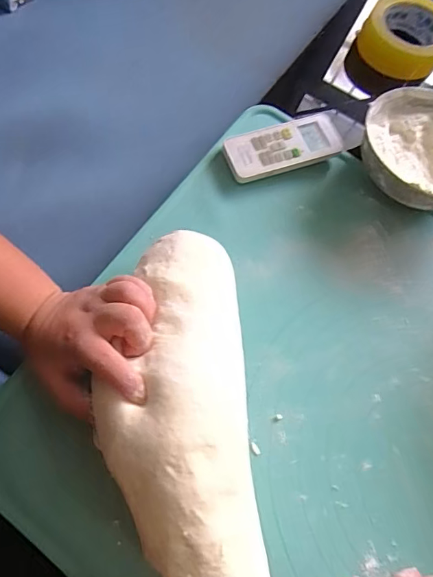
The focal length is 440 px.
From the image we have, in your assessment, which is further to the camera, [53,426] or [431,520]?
[431,520]

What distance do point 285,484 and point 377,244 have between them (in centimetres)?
25.5

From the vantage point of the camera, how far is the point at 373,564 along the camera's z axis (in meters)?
0.399

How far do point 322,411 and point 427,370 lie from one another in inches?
4.44

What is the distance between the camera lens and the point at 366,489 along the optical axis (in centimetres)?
41.7

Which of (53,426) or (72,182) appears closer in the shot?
(53,426)

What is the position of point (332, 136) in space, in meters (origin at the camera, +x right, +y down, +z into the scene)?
(0.126, -0.177, 0.503)

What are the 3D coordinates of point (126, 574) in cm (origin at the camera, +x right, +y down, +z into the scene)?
(-7.3, 21.3, 36.0)

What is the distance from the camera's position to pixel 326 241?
0.488 m

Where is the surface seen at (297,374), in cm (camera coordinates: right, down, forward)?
(6.9, 7.3, 43.3)

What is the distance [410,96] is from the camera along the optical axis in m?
0.504

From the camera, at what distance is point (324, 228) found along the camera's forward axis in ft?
1.611

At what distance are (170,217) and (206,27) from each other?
357mm

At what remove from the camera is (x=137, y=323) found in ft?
1.038

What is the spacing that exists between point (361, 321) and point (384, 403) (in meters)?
0.075

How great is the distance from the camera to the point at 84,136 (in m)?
0.530

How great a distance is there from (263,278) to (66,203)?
0.243 m

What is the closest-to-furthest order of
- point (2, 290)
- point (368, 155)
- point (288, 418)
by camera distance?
point (2, 290) → point (288, 418) → point (368, 155)

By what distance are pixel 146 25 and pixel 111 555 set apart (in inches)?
25.36

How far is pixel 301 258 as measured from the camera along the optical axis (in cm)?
47.2

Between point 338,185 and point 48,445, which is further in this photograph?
point 338,185

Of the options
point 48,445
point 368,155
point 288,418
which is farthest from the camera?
point 368,155

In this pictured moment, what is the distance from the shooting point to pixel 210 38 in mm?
612
